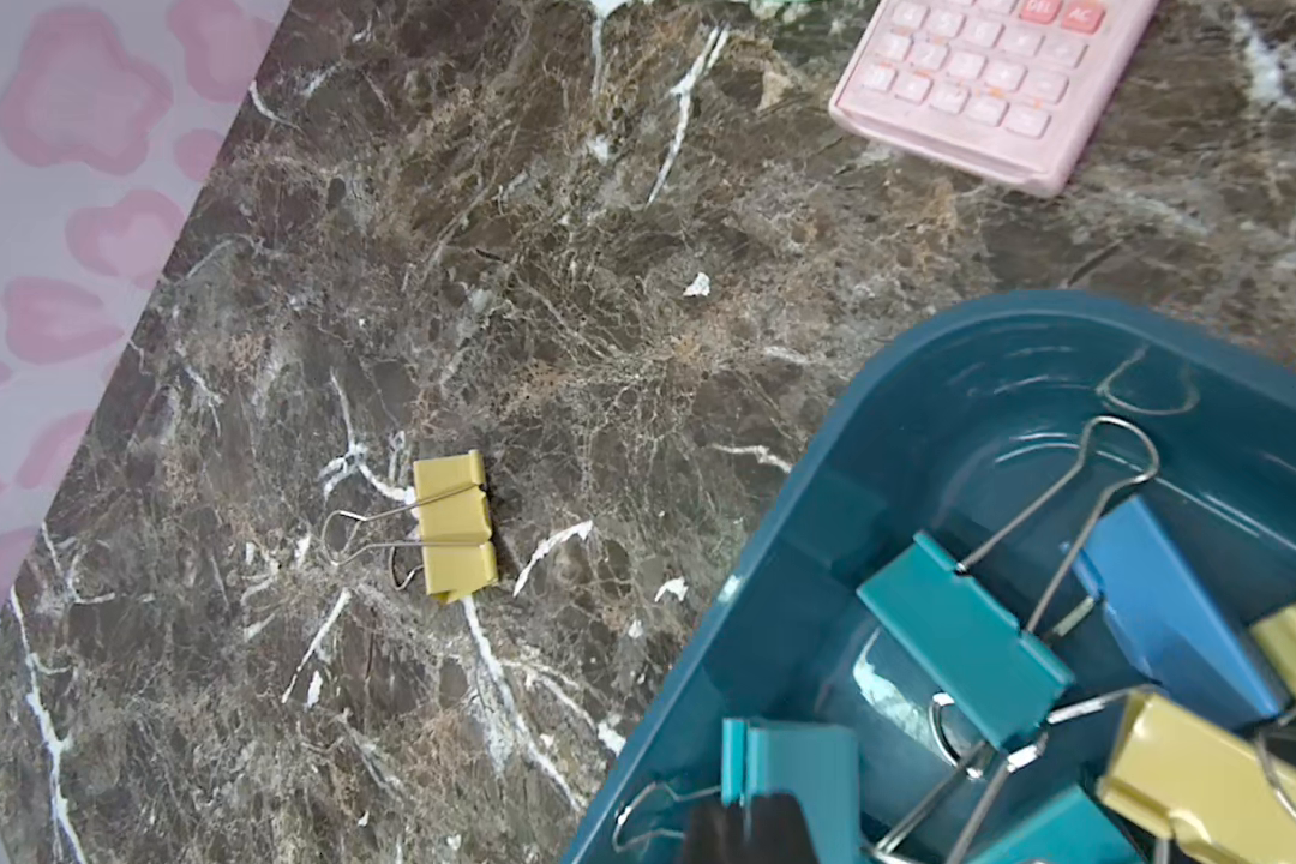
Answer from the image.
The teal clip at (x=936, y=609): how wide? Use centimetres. 2.5 cm
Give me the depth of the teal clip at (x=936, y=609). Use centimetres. 21.2 cm
